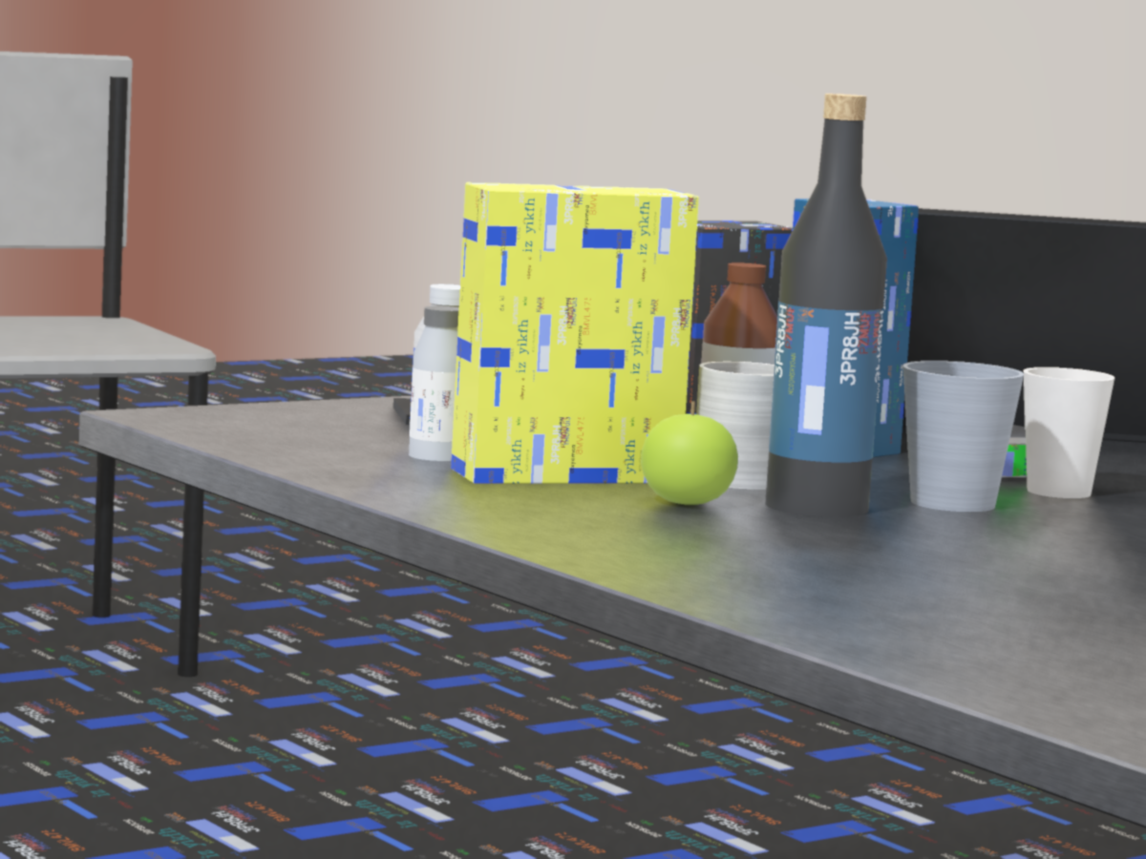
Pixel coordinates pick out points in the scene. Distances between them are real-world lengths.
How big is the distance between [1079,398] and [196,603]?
2105 millimetres

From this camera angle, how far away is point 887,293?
7.735 ft

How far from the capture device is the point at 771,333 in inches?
90.50

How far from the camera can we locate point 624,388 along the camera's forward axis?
85.67 inches

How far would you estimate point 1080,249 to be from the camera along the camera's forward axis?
2.417 metres

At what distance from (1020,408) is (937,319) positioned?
0.122 m

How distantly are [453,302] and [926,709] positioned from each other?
0.832m

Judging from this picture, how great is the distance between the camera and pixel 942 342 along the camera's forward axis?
98.08 inches

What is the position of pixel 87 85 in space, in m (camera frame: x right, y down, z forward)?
(-0.717, -0.509, 4.301)

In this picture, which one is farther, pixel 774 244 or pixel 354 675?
pixel 354 675

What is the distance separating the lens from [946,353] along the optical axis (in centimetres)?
249.9

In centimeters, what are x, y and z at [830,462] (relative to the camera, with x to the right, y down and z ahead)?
(18.5, 2.4, 209.2)

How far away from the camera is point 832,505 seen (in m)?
2.098

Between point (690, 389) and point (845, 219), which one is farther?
point (690, 389)

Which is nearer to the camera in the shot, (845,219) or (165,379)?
(845,219)

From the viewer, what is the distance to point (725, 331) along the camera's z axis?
2.294m

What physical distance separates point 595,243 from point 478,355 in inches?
4.71
